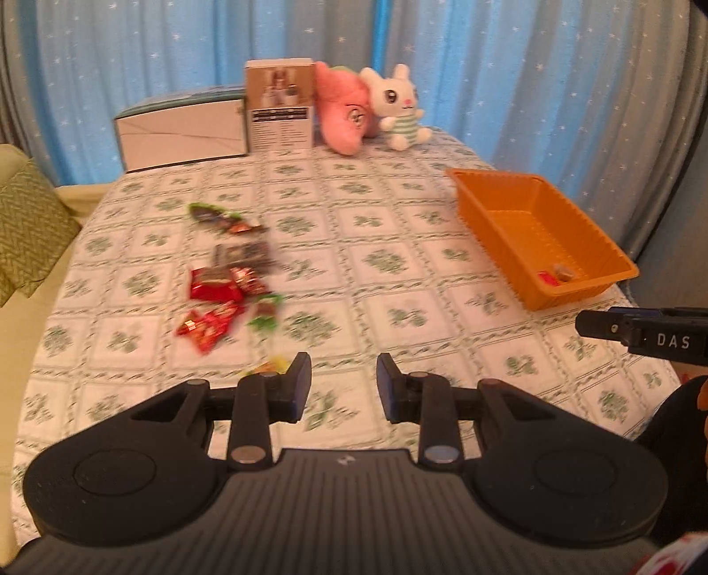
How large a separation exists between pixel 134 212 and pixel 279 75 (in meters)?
0.359

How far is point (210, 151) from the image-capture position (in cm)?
57.9

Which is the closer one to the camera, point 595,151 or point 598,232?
point 598,232

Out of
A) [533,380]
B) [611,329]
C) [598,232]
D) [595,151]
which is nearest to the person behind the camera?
[611,329]

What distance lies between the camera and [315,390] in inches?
10.82

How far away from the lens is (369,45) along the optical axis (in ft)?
2.203

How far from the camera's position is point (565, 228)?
44.8 cm

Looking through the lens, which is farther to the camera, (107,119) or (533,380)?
(107,119)

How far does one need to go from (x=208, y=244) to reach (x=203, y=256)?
0.97 inches

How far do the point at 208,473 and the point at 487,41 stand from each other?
1.033m

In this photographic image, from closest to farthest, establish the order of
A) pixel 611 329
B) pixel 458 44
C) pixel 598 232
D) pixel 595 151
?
pixel 611 329 < pixel 598 232 < pixel 458 44 < pixel 595 151

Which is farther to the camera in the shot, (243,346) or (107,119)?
(107,119)

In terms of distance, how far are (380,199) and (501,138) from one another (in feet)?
2.181

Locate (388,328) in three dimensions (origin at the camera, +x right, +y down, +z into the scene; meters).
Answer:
(0.043, 0.049, 0.327)

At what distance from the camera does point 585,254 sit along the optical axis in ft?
1.346

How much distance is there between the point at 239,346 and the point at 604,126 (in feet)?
4.113

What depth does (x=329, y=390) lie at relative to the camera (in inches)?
10.84

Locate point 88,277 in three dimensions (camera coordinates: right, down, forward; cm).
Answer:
(-34.3, -0.4, 34.3)

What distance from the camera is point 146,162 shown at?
551 mm

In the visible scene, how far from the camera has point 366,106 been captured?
0.619 meters

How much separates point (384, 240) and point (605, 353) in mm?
327

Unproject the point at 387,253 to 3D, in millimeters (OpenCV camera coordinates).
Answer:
(53, -34, 413)

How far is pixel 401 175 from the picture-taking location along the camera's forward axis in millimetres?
569
